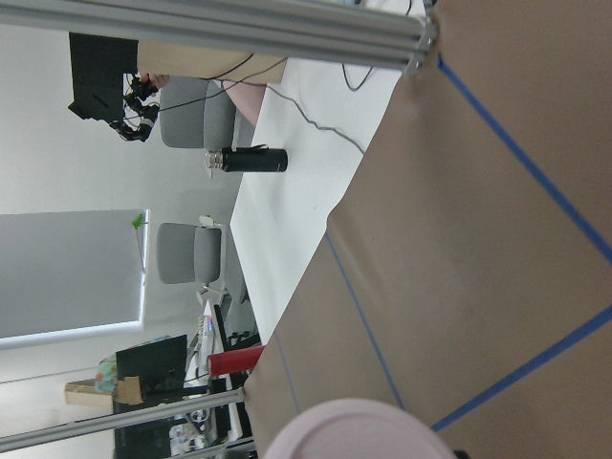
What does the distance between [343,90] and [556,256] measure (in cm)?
66.0

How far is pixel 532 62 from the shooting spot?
45.1 cm

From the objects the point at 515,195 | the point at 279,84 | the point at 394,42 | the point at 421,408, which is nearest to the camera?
the point at 515,195

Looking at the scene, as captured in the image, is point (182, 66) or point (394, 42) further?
point (182, 66)

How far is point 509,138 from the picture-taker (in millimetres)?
482

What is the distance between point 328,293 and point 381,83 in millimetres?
423

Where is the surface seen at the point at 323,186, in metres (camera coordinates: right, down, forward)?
(0.041, -0.102, 1.095)

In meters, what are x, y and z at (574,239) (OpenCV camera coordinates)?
(0.256, 0.011, 0.422)

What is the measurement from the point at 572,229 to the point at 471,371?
0.223m

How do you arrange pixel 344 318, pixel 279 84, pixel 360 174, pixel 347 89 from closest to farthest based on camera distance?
pixel 360 174 < pixel 344 318 < pixel 347 89 < pixel 279 84

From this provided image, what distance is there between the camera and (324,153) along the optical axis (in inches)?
42.75

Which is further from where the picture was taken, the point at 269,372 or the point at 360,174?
the point at 269,372

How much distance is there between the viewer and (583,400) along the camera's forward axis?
1.384 ft

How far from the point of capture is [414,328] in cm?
64.5

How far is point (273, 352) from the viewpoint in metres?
1.181

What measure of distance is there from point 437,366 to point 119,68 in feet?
3.342

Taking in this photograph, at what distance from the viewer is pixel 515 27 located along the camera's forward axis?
465 millimetres

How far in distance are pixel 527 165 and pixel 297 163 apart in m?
0.812

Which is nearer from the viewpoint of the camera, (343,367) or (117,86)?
(343,367)

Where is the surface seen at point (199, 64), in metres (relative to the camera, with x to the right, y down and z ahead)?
(-0.287, -0.435, 1.177)

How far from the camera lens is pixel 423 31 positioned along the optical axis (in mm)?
552

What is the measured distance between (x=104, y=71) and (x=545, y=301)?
1103mm

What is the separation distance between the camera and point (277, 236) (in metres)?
1.380
